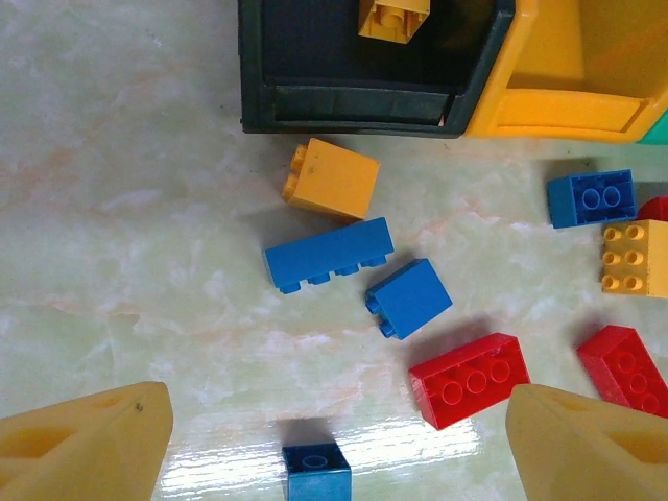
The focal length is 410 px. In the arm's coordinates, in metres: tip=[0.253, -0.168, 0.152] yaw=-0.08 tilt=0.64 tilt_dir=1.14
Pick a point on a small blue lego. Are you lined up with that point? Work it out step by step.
Small blue lego: pixel (601, 197)
Spot straight below the gripper: (278, 322)
Offset right in the picture ≈ 0.199 m
Offset up in the picture ≈ 0.078 m
Picture right, in the arm's axes = (cos(yaw), sin(yaw)) = (cos(-0.08), sin(-0.08)) = (0.997, -0.080)
Picture up, in the arm's axes = (-sin(yaw), cos(yaw)) = (0.080, 0.997)
Move = offset right × picture right + offset up × picture up = 0.199 × (0.997, -0.080) + 0.078 × (0.080, 0.997) = (0.205, 0.062) m
Goal = tip + move = (0.253, -0.168) + (0.205, 0.062) = (0.458, -0.106) m
Length of the move = √(0.205² + 0.062²) = 0.214 m
Lined up (within 0.02 m)? 0.214 ≥ 0.02, so no
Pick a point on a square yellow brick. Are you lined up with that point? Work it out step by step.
Square yellow brick: pixel (332, 177)
Spot straight below the gripper: (278, 322)
Offset right in the picture ≈ 0.023 m
Offset up in the picture ≈ 0.075 m
Picture right, in the arm's axes = (cos(yaw), sin(yaw)) = (cos(-0.08), sin(-0.08)) = (0.997, -0.080)
Picture up, in the arm's axes = (-sin(yaw), cos(yaw)) = (0.080, 0.997)
Move = offset right × picture right + offset up × picture up = 0.023 × (0.997, -0.080) + 0.075 × (0.080, 0.997) = (0.029, 0.073) m
Goal = tip + move = (0.253, -0.168) + (0.029, 0.073) = (0.282, -0.095) m
Length of the move = √(0.029² + 0.073²) = 0.079 m
Lined up (within 0.02 m)? 0.079 ≥ 0.02, so no
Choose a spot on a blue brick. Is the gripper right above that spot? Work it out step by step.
Blue brick: pixel (411, 296)
Spot straight below the gripper: (278, 322)
Offset right in the picture ≈ 0.073 m
Offset up in the picture ≈ 0.015 m
Picture right, in the arm's axes = (cos(yaw), sin(yaw)) = (cos(-0.08), sin(-0.08)) = (0.997, -0.080)
Picture up, in the arm's axes = (-sin(yaw), cos(yaw)) = (0.080, 0.997)
Move = offset right × picture right + offset up × picture up = 0.073 × (0.997, -0.080) + 0.015 × (0.080, 0.997) = (0.074, 0.009) m
Goal = tip + move = (0.253, -0.168) + (0.074, 0.009) = (0.327, -0.159) m
Length of the move = √(0.074² + 0.009²) = 0.075 m
Lined up (within 0.02 m)? 0.075 ≥ 0.02, so no
